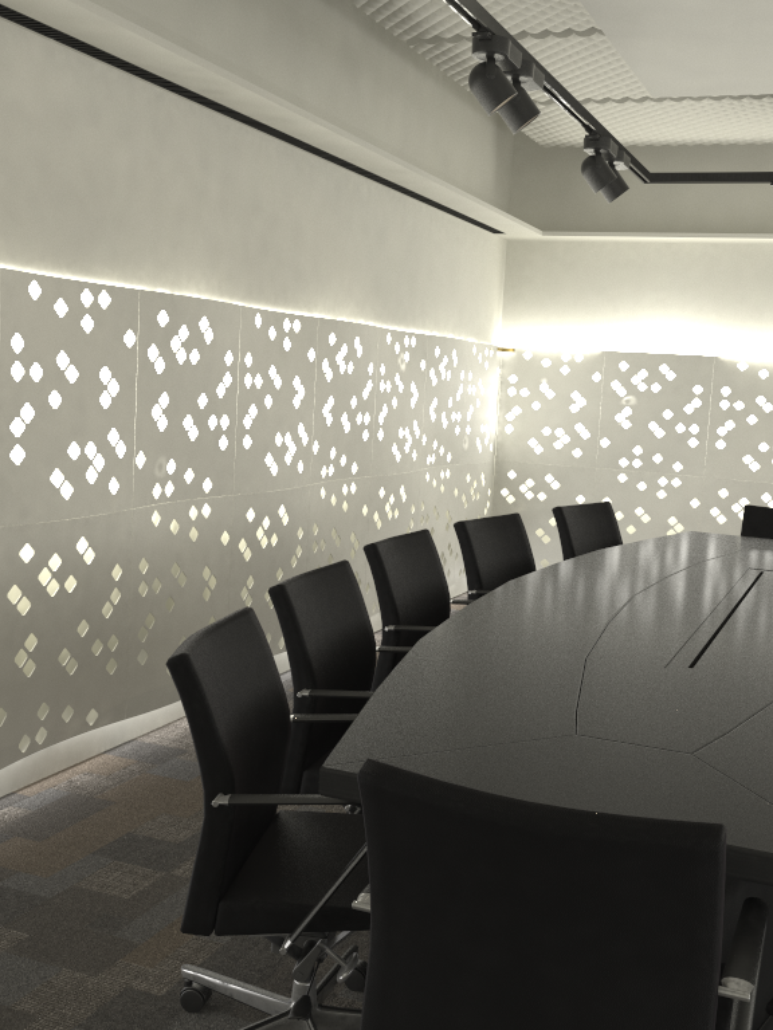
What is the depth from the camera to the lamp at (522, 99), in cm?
326.1
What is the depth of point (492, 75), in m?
2.991
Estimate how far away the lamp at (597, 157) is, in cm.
417.2
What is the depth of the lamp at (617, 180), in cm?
437.9
